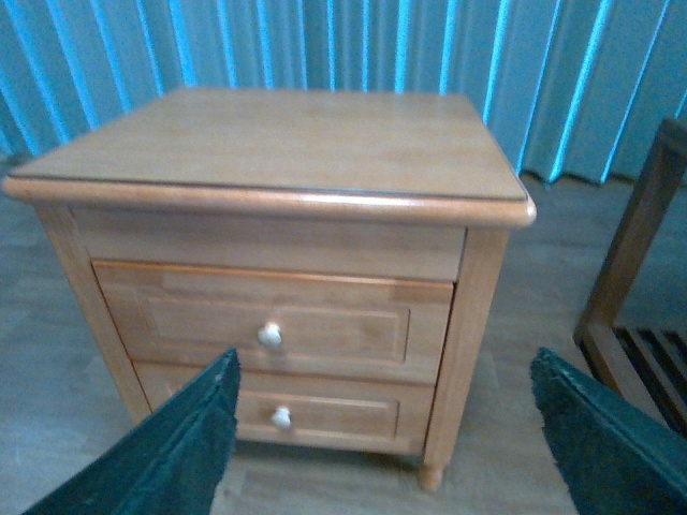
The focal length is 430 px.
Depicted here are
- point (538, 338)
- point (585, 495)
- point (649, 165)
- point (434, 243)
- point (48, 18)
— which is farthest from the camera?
point (48, 18)

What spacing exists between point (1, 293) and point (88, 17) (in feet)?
3.260

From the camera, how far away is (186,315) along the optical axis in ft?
1.555

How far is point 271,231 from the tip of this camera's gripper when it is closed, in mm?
312

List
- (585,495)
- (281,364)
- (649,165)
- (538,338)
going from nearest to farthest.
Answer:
(585,495) → (281,364) → (649,165) → (538,338)

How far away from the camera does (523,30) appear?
140.0cm

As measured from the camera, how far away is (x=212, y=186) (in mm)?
380

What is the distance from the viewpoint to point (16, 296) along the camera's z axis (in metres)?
1.058

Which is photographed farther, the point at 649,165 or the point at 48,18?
the point at 48,18

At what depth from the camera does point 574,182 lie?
1.710m

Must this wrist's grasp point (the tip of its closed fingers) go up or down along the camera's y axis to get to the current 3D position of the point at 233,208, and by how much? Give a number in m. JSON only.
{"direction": "up", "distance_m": 0.070}

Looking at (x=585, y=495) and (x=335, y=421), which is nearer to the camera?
(x=585, y=495)

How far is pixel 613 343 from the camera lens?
849 mm

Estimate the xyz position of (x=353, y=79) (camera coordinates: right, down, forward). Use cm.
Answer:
(3.3, -64.4, 150.0)

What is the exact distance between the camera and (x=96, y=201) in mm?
389

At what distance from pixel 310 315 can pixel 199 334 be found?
138 millimetres

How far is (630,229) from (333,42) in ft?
3.651

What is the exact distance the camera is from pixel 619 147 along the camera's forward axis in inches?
63.88

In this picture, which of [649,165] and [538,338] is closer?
[649,165]

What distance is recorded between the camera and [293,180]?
1.281 ft

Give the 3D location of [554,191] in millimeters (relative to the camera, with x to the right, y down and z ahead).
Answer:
(812, -275, 1643)

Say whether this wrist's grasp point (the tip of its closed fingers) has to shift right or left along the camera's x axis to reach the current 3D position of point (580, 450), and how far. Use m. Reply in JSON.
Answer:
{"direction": "right", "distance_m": 0.037}

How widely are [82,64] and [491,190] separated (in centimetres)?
173.0

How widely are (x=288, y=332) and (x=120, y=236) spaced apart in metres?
0.196

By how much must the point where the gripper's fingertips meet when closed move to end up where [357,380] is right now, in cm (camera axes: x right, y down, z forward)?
(0.8, 11.7, 40.6)

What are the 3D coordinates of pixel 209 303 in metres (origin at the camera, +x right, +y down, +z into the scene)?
(-0.145, 0.044, 0.459)

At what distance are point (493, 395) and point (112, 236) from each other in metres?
0.708
